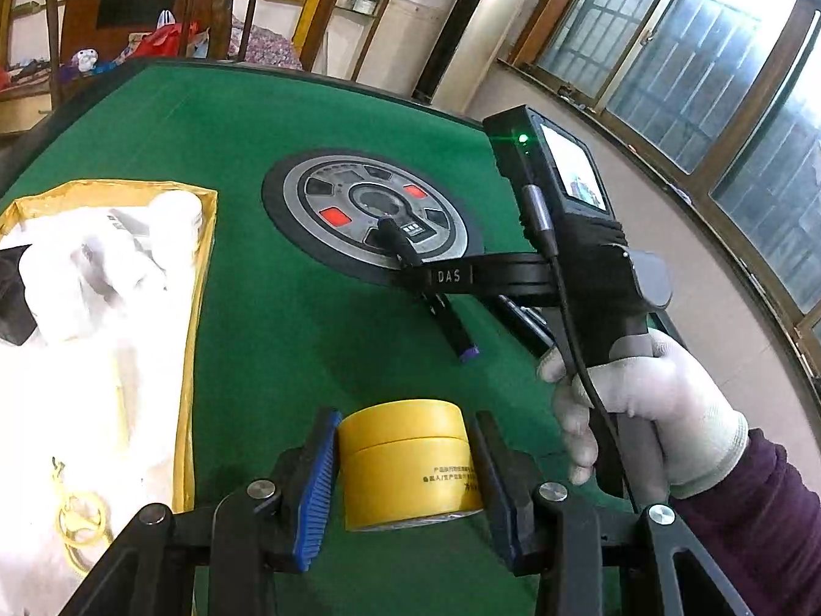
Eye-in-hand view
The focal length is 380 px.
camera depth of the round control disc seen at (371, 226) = 13.3 inches.
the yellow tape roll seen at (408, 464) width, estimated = 1.5 inches.
